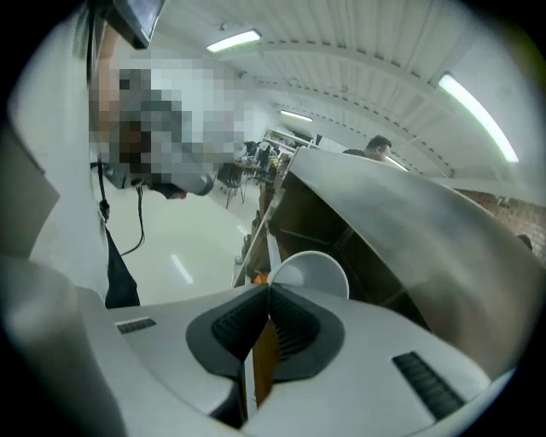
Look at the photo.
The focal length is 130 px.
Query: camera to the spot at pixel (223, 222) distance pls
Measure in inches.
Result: 72.6 in.
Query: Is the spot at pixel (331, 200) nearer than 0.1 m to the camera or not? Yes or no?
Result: No.
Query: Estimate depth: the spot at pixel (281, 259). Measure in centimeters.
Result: 38.7 cm.
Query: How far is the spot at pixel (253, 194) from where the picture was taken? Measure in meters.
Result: 3.089 m.
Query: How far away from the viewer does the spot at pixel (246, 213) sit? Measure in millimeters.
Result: 2263 mm.
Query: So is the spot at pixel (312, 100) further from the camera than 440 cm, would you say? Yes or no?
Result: No.
